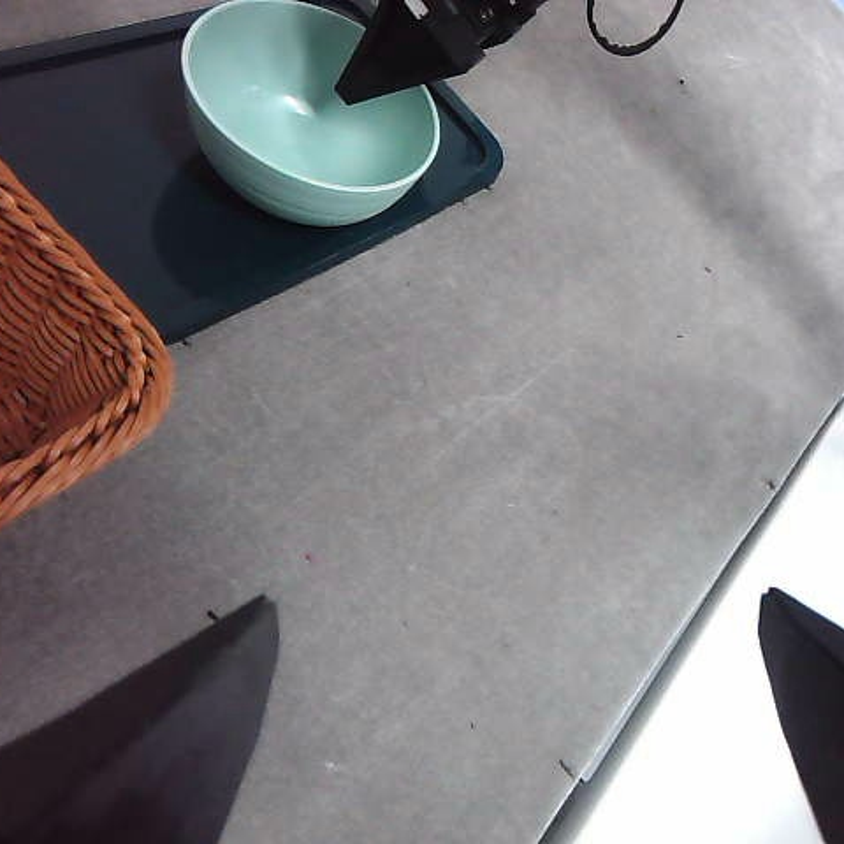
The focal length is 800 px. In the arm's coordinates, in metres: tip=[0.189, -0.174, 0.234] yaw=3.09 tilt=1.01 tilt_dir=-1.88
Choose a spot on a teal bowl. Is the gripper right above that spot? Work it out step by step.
Teal bowl: pixel (315, 159)
Where the gripper would land: (298, 821)
Gap right in the image: about -0.044 m (measured in the arm's xy plane; from this camera angle, the point appears right of the landing spot)
Gap up in the image: about 0.318 m
Image right, in the arm's axes = (cos(yaw), sin(yaw)) = (cos(3.09), sin(3.09)) = (-0.999, 0.052)
Image up, in the arm's axes = (-sin(yaw), cos(yaw)) = (-0.052, -0.999)
Move = gap right * image right + gap up * image up = -0.044 * (-0.999, 0.052) + 0.318 * (-0.052, -0.999) = (0.027, -0.320) m
Target = tip + move = (0.189, -0.174) + (0.027, -0.320) = (0.216, -0.494) m
Length of the move = sqrt(0.027^2 + (-0.320)^2) = 0.321 m
Lined up (within 0.02 m)? 0.321 >= 0.02, so no
